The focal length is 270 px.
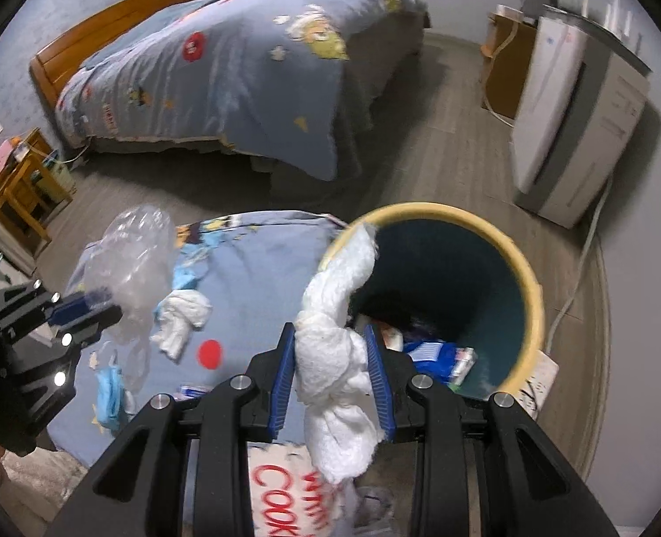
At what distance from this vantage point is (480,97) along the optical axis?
1.020m

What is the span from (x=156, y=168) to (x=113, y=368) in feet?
3.010

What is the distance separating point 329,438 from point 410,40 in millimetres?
1649

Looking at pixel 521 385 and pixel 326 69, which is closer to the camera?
pixel 521 385

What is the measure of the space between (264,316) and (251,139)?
38.1 cm

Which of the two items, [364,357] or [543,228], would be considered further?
[543,228]

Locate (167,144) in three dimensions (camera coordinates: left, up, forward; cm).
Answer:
(54.8, 41.5, 71.7)

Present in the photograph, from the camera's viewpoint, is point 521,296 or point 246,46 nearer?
point 521,296

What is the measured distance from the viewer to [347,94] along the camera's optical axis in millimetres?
566

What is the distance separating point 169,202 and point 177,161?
0.762ft

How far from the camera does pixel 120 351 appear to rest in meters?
0.290

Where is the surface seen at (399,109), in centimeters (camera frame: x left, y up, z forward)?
(-28.1, 64.4, 93.4)

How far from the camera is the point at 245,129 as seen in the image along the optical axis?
0.473 meters

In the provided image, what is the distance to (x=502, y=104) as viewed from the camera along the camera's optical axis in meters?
0.880

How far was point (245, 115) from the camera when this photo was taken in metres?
0.445

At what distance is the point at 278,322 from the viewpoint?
0.286 meters

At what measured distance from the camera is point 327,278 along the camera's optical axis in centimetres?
12.5

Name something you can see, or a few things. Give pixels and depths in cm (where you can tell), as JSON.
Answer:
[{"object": "matching blue cartoon duvet", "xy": [230, 80], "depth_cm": 41.0}, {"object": "light blue face mask", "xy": [111, 396]}, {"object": "blue cartoon-print blanket", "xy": [256, 260], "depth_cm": 32.9}, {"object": "white appliance", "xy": [573, 124]}, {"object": "grey wood-plank floor", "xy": [423, 124], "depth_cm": 87.0}]
